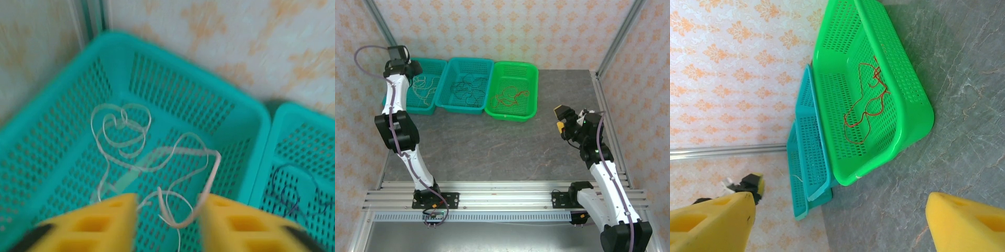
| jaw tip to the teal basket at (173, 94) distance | 0.25 metres |
